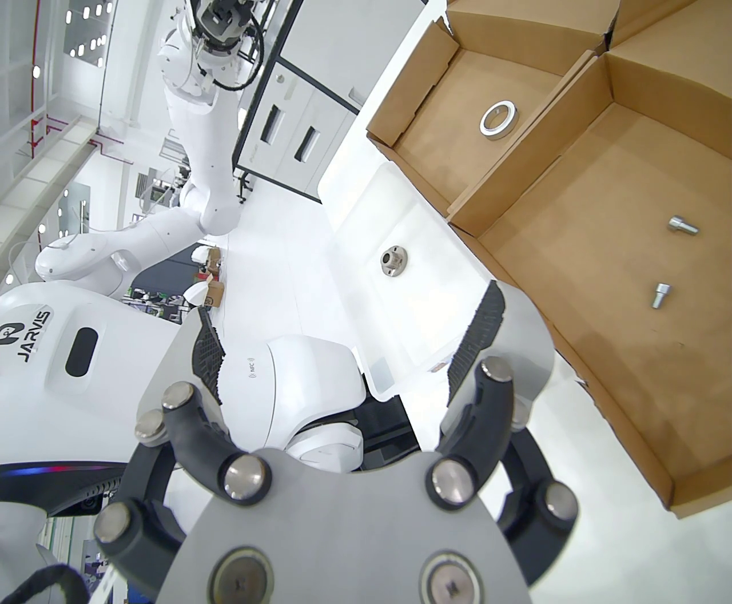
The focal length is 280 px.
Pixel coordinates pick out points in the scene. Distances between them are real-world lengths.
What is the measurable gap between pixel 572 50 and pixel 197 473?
0.466 m

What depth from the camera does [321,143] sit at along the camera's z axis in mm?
965

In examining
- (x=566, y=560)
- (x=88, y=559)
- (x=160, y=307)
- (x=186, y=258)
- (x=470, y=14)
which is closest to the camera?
(x=566, y=560)

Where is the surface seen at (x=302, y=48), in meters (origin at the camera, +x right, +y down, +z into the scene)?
(-0.142, -0.686, 0.752)

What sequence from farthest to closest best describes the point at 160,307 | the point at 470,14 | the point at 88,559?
1. the point at 160,307
2. the point at 88,559
3. the point at 470,14

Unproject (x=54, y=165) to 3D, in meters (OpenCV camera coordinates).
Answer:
(-5.817, -2.436, 4.989)

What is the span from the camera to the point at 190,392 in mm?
77

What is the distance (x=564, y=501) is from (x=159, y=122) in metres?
8.096

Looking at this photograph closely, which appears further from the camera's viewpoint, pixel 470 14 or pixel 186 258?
pixel 186 258

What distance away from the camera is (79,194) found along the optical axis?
5.407 m

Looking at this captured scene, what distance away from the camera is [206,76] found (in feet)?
1.287

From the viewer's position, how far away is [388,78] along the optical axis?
2.083 feet

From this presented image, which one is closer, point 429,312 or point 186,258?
point 429,312

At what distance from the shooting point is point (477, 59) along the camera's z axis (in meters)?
0.431

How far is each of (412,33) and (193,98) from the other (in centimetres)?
51.4

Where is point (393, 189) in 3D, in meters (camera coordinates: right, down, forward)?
(0.066, -0.166, 0.451)

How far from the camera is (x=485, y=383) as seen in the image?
0.234 feet

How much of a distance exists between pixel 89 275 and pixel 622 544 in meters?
0.789

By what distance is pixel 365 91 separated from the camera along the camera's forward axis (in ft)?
2.972

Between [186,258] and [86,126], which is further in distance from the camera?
[86,126]

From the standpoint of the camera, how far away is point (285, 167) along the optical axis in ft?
3.238

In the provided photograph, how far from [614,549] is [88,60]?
8.296m

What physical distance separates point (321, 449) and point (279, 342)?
8.13 inches
